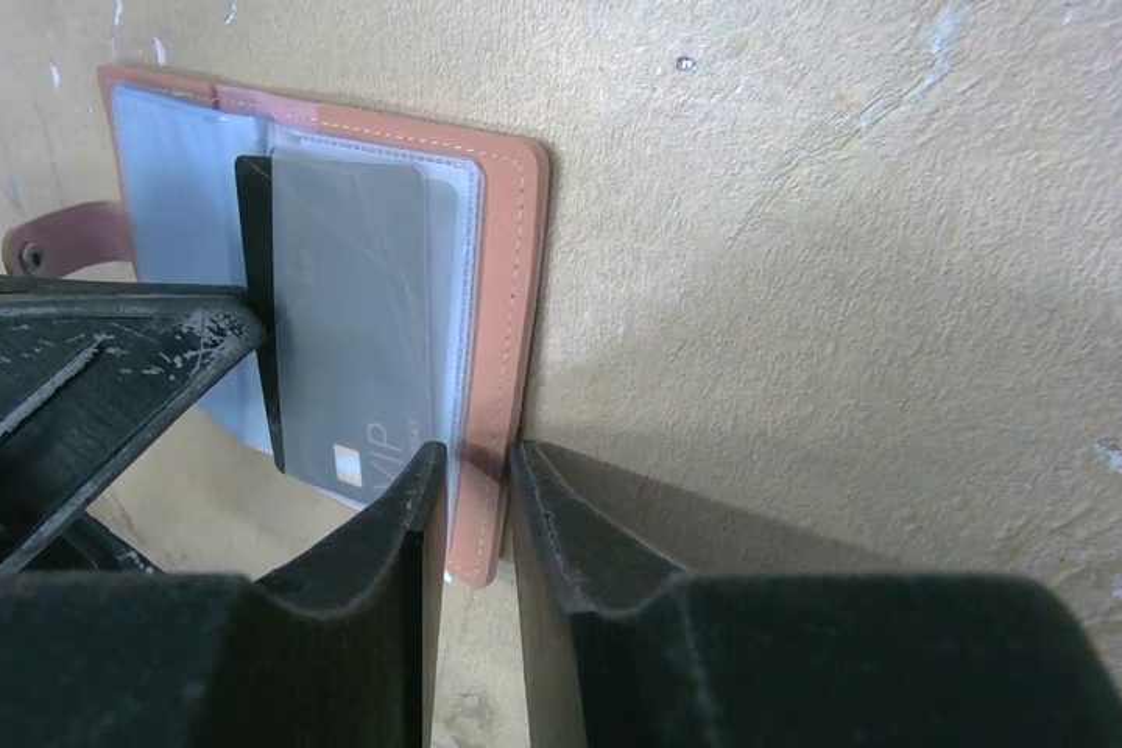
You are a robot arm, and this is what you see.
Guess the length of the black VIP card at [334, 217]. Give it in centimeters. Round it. Maybe 9 centimeters.
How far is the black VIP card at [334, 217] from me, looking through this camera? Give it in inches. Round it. 6 inches or so.
